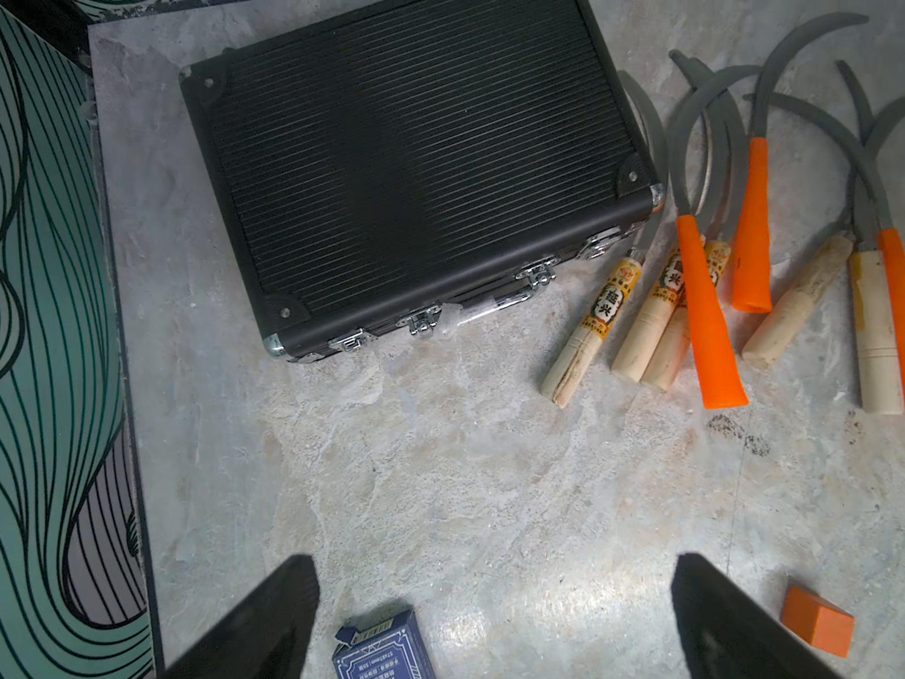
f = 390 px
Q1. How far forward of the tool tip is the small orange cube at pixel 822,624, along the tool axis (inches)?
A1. That'd be 4.2 inches.

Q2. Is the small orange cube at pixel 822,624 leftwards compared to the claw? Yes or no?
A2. no

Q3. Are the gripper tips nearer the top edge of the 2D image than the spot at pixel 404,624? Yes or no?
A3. Yes.

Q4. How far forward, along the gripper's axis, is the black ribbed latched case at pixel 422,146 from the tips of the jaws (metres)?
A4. Around 0.238 metres to go.

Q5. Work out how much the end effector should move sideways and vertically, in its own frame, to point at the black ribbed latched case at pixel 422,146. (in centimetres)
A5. It's 5.0 centimetres left and 8.5 centimetres up.

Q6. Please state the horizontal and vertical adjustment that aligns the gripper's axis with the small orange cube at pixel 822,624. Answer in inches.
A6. Move 9.7 inches right and 8.3 inches down.

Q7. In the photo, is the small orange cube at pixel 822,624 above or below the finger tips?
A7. In the photo, the small orange cube at pixel 822,624 is below the finger tips.

